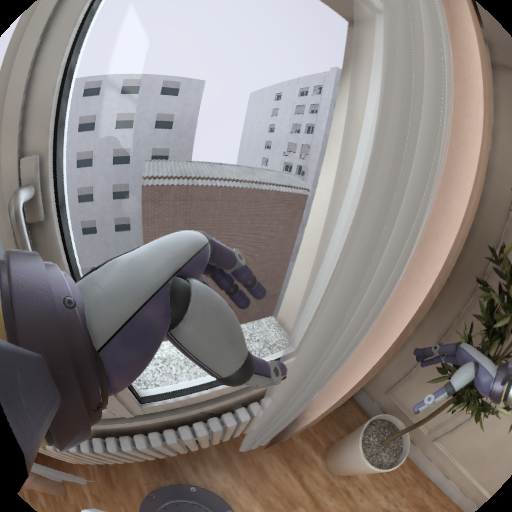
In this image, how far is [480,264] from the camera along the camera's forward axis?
559mm

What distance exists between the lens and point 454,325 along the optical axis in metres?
0.67

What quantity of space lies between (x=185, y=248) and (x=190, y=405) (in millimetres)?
733

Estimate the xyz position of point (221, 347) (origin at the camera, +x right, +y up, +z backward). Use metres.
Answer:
(-0.015, -0.040, -0.082)

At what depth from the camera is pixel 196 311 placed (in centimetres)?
7.7

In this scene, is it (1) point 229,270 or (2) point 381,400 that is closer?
(1) point 229,270

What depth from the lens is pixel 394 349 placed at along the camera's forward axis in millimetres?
490

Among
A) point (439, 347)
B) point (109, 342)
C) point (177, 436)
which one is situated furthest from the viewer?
point (177, 436)

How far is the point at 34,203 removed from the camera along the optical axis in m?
0.13

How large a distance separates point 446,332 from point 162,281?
132.3 cm

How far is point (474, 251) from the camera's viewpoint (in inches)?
23.19

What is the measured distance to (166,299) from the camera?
0.07 m

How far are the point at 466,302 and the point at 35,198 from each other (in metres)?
1.47

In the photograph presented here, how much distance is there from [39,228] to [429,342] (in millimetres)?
1546

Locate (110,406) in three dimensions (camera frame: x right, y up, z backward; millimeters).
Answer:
(-421, -435, -363)

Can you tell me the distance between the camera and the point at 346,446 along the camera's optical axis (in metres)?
0.69

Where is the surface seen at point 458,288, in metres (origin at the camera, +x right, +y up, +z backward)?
(1.061, -0.170, -0.675)

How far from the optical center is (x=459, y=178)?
0.636 ft

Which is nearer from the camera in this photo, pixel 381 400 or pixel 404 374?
pixel 404 374

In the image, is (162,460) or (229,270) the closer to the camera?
(229,270)

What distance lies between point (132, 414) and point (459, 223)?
0.91 meters

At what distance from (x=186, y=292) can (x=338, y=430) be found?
168.4 centimetres

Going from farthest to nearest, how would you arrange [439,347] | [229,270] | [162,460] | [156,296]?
[162,460] > [439,347] > [229,270] > [156,296]
